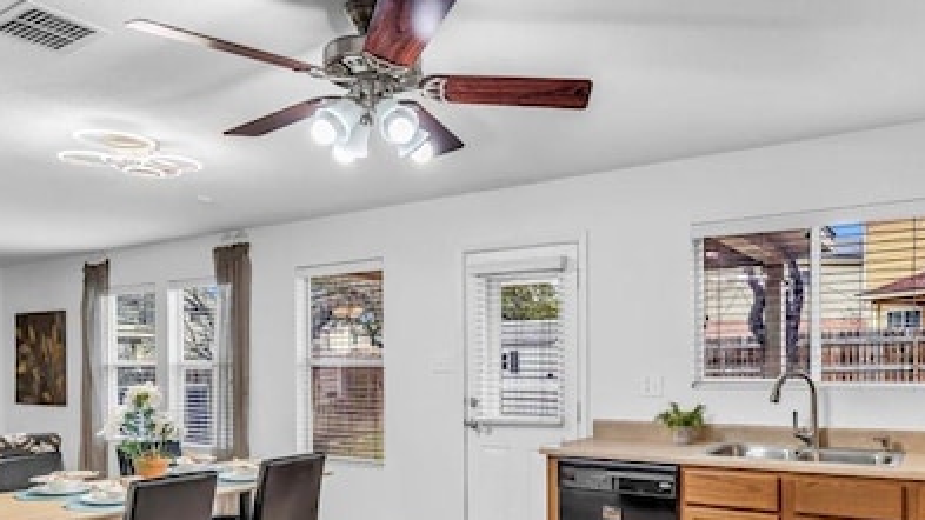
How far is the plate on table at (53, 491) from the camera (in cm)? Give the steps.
Opposite edges: (23, 494), (90, 486)
Actual size ≈ 29.2 cm
Apparent size = √((90 - 23)² + (494 - 486)²) = 67 px
Focal length ≈ 770 px
Distance = focal length × actual size / apparent size = 770 × 29.2 / 67 = 335.6 cm
